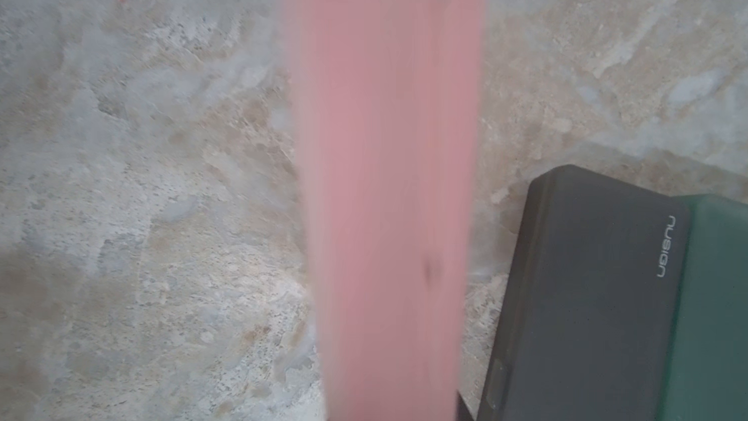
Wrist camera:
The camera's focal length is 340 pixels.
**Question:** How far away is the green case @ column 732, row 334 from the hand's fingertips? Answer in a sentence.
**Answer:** Right now, the green case @ column 732, row 334 is 16 cm from the gripper tips.

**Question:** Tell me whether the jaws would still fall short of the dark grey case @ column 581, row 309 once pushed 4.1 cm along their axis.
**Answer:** yes

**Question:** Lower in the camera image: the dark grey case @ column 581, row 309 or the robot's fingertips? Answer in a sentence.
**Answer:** In the camera image, the robot's fingertips appear lower than the dark grey case @ column 581, row 309.

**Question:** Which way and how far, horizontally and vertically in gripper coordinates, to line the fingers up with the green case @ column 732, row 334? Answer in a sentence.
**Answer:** The sideways and vertical offset from the gripper's axis to the green case @ column 732, row 334 is 15 cm to the right and 3 cm down.

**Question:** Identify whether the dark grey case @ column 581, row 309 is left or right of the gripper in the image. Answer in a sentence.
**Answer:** The dark grey case @ column 581, row 309 is positioned to the gripper's right.

